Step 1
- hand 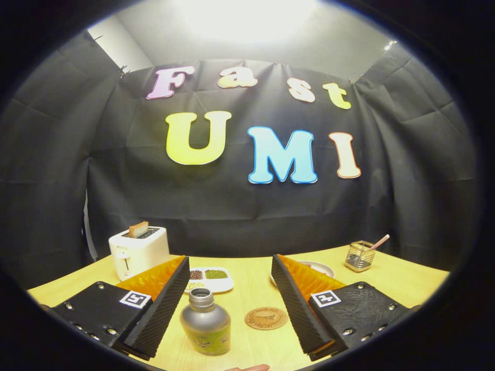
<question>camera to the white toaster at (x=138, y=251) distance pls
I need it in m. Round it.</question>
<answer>0.31 m.</answer>
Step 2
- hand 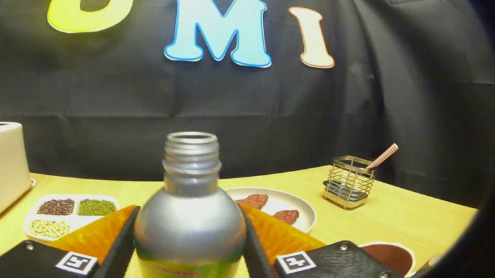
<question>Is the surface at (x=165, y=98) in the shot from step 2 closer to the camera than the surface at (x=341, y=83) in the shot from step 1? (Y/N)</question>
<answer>Y.</answer>
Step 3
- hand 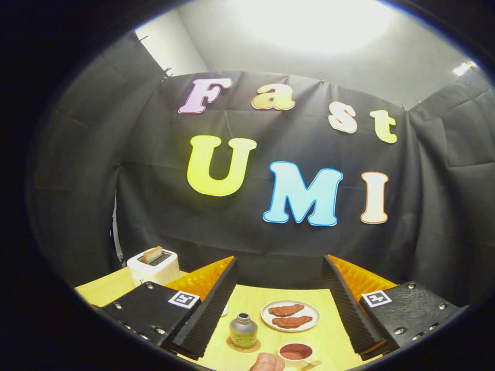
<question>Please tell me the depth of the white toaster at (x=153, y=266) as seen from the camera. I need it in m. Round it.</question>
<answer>0.41 m.</answer>
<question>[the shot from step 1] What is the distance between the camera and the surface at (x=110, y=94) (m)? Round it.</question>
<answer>0.61 m.</answer>
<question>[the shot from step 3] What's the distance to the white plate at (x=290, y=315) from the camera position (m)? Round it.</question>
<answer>0.38 m.</answer>
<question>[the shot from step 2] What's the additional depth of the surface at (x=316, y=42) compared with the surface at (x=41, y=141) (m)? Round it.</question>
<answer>0.30 m.</answer>
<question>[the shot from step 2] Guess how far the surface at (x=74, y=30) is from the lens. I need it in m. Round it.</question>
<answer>0.34 m.</answer>
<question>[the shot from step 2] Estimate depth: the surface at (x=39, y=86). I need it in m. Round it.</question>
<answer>0.33 m.</answer>
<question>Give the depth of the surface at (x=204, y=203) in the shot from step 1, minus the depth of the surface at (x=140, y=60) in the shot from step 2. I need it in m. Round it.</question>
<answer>0.22 m.</answer>
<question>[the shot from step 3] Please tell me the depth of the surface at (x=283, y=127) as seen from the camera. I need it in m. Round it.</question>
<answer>0.69 m.</answer>
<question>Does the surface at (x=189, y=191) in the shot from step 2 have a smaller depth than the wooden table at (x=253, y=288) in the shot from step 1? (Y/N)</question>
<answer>Y.</answer>
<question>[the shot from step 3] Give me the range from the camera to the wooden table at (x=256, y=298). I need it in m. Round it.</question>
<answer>0.50 m.</answer>
